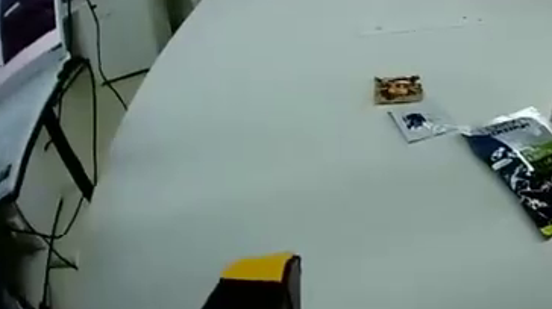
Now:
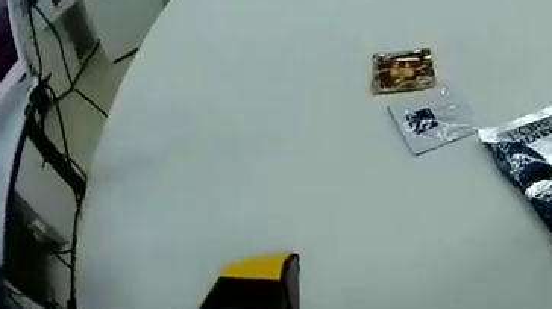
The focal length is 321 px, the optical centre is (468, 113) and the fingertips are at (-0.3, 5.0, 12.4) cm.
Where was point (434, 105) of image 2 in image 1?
[423, 111]
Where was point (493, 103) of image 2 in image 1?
[468, 112]
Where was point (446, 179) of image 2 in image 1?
[433, 161]
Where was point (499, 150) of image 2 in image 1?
[473, 140]
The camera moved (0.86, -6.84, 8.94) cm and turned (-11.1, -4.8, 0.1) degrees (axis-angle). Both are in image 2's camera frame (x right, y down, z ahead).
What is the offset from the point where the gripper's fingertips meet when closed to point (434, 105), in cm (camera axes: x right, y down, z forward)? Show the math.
In image 1: (423, 111)
Lens distortion: small
Without the rotation = (423, 111) rotated by (11.1, 4.8, -0.1) degrees = (450, 48)
Disparity in y = 48 − 105 = -57 px
Pixels from centre = 48 − 113 = -65 px
Depth = (focal length × move down − pixels from centre × move ahead) ÷ disparity = (321 × (-6.84) − (-65) × 8.94) ÷ (-57) = (-2195.64 − (-581.1)) ÷ (-57) = -1614.54 ÷ (-57) = 28.3 cm
Right of the camera = (x − centre x) × depth ÷ focal length = (434 − 468) × 28.3 ÷ 321 = -3.0 cm
Down from the camera = (y − centre y) × depth ÷ focal length = (105 − 113) × 28.3 ÷ 321 = -0.7 cm
From the fingertips = (right, down, depth) − fingertips = (-3.0, -0.7, 28.3) − (-0.3, 5.0, 12.4) = (-2.7, -5.7, 15.9) cm
Is that point where the fingertips would close? no
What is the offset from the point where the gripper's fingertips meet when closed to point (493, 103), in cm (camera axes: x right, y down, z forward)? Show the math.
In image 1: (468, 112)
Lens distortion: small
Without the rotation = (468, 112) rotated by (11.1, 4.8, -0.1) degrees = (495, 49)
Disparity in y = 49 − 103 = -54 px
Pixels from centre = 49 − 113 = -64 px
Depth = (focal length × move down − pixels from centre × move ahead) ÷ disparity = (321 × (-6.84) − (-64) × 8.94) ÷ (-54) = (-2195.64 − (-572.16)) ÷ (-54) = -1623.48 ÷ (-54) = 30.1 cm
Right of the camera = (x − centre x) × depth ÷ focal length = (493 − 468) × 30.1 ÷ 321 = 2.3 cm
Down from the camera = (y − centre y) × depth ÷ focal length = (103 − 113) × 30.1 ÷ 321 = -0.9 cm
From the fingertips = (right, down, depth) − fingertips = (2.3, -0.9, 30.1) − (-0.3, 5.0, 12.4) = (2.6, -5.9, 17.7) cm
Is that point where the fingertips would close? no
